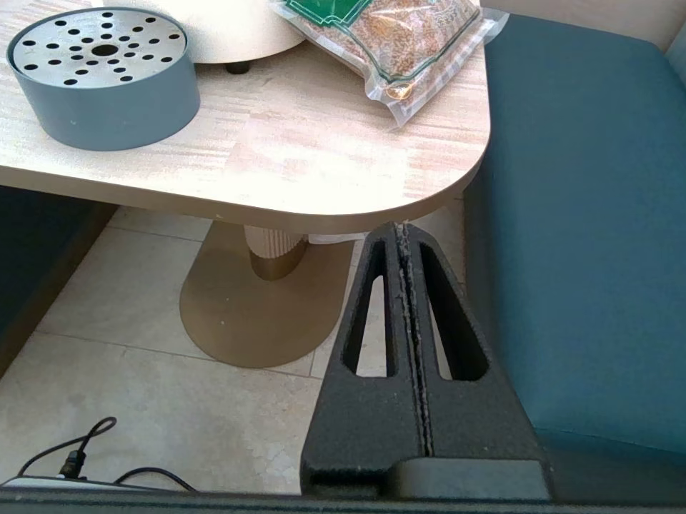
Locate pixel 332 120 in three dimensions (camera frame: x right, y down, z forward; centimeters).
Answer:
(-0.8, -10.8, 36.4)

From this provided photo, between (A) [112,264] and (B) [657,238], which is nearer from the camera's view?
(B) [657,238]

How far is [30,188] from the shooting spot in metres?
0.317

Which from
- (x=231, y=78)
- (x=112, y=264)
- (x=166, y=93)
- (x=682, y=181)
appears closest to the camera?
(x=166, y=93)

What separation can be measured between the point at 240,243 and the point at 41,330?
17.68 inches

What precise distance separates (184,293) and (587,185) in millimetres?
834

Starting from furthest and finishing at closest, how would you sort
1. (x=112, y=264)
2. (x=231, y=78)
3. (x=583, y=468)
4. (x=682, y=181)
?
(x=112, y=264) → (x=682, y=181) → (x=583, y=468) → (x=231, y=78)

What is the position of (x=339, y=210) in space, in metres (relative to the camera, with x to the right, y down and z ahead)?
(-0.002, -0.030, 0.301)

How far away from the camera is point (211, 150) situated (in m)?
0.332

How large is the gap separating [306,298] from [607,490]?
2.117ft

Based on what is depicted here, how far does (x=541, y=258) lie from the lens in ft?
2.184

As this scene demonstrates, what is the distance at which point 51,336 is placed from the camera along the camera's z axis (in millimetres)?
947

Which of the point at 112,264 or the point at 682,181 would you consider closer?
the point at 682,181

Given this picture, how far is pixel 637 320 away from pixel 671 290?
9.1cm

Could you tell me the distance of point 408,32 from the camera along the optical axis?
14.28 inches

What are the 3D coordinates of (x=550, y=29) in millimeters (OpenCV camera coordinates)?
(525, -575, 1130)

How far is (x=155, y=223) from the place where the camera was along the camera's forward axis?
45.36 inches

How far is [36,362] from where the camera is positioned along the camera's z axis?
0.914 metres

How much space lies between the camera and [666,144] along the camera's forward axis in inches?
33.69

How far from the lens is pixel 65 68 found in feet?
1.010

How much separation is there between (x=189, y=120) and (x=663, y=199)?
782mm

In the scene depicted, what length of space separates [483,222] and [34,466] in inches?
35.16

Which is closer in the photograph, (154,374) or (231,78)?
(231,78)
